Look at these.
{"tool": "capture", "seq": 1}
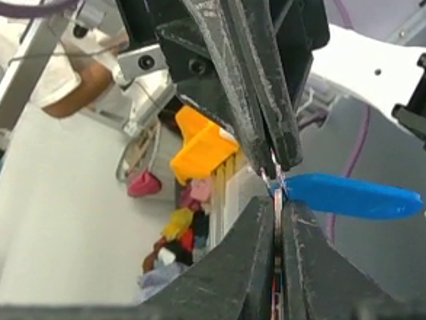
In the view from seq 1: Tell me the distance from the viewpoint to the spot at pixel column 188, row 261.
2.57 m.
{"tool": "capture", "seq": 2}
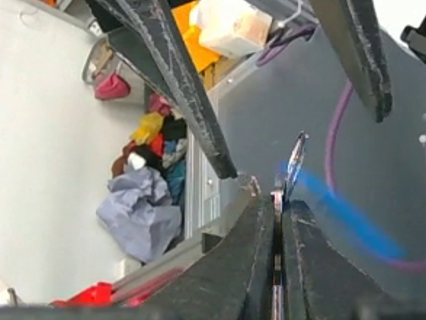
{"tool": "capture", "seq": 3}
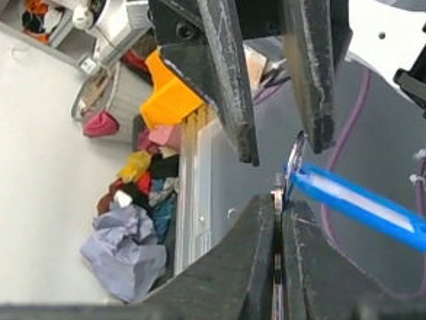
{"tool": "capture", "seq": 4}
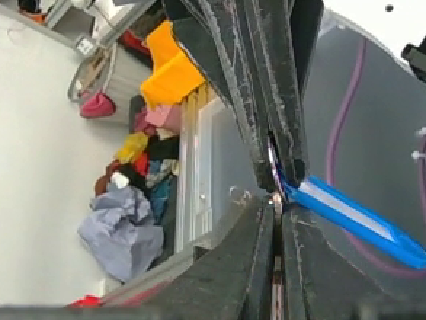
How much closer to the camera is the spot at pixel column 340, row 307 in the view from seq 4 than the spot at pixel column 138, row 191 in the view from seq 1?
2.70 m.
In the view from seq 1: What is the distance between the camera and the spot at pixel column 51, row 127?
2.84 m.
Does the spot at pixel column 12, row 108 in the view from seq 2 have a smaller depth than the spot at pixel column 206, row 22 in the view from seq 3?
No.
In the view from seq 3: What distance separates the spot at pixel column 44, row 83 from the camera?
2.79 m.
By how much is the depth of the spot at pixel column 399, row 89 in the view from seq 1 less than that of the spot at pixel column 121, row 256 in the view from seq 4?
1.99 m.
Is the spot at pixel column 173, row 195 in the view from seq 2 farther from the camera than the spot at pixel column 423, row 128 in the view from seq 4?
Yes.
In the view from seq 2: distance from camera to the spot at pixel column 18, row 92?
2.56 m.
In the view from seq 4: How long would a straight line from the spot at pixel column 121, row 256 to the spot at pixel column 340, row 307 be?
2.42 m.
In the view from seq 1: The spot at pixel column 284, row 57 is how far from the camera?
0.20 m.
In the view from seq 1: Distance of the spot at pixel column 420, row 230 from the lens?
0.58 m.
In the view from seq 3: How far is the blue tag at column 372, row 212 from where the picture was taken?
0.15 m.
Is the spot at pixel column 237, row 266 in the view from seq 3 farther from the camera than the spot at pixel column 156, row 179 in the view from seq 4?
No.
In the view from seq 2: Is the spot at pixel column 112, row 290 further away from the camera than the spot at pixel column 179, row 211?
No.
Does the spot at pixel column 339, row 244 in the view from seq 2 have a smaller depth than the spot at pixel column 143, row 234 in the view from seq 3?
Yes.
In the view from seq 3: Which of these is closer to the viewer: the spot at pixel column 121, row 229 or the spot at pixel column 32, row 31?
The spot at pixel column 121, row 229.
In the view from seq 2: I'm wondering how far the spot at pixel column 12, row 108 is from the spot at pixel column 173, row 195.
0.77 m.
